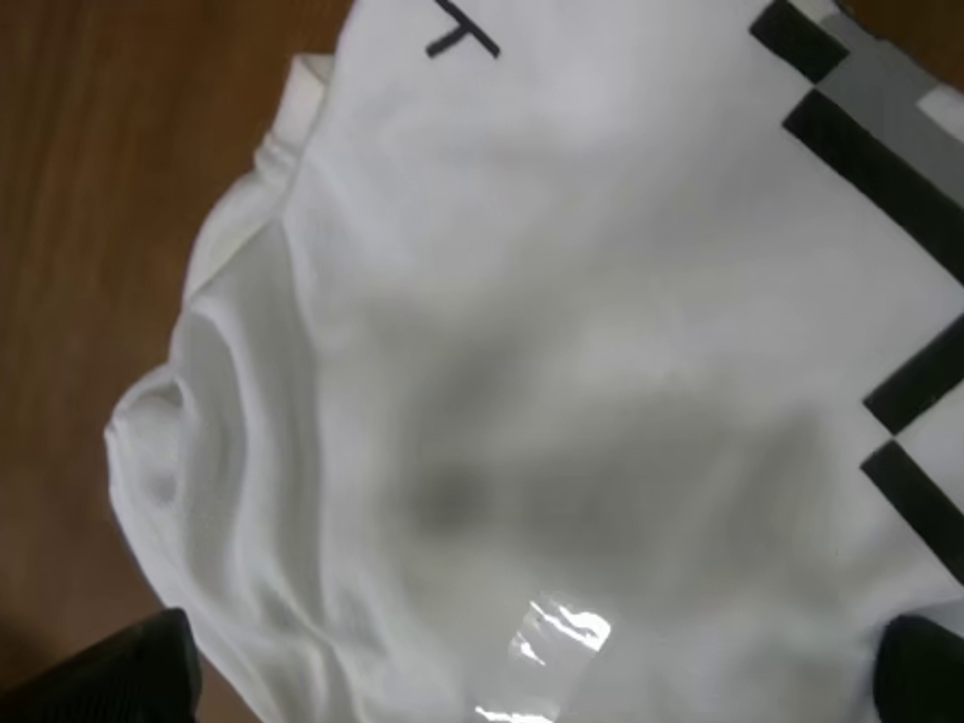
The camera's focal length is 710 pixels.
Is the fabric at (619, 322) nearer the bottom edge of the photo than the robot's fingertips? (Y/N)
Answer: N.
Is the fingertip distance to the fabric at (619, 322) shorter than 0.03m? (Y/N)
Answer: N.
